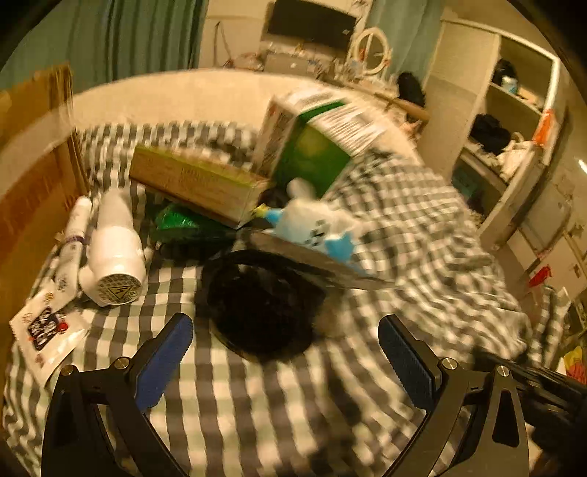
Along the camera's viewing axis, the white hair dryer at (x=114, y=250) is 0.111 metres out.
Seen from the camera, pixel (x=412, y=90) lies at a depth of 1.545 metres.
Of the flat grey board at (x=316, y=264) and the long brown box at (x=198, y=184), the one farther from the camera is the long brown box.
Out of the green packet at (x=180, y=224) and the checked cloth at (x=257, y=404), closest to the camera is the checked cloth.
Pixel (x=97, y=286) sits 0.100 metres from the camera.
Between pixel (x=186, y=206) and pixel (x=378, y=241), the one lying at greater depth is pixel (x=378, y=241).
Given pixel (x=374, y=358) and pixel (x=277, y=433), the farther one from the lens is pixel (x=374, y=358).
